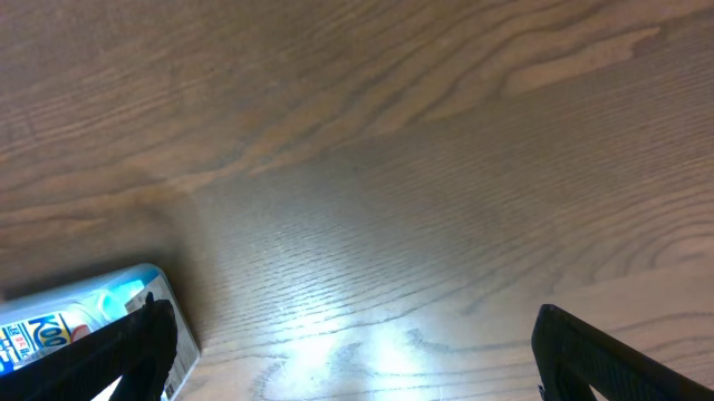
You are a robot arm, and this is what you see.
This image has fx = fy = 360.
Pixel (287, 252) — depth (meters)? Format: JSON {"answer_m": 0.325}
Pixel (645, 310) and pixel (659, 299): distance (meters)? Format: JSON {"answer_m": 0.015}
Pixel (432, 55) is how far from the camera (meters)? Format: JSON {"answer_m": 0.283}
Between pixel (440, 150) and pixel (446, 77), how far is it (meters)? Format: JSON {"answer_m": 0.058}
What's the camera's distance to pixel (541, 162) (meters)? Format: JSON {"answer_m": 0.296}
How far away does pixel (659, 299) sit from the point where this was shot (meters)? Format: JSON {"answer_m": 0.316}
